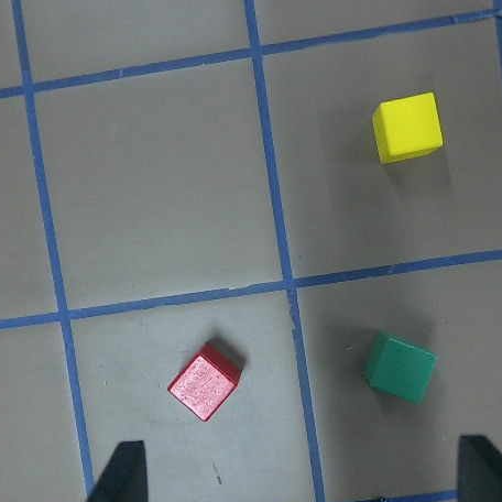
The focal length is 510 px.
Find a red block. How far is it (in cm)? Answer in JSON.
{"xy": [204, 385], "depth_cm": 48.4}
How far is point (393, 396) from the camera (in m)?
0.53
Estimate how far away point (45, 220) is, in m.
0.54
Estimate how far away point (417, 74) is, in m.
0.51
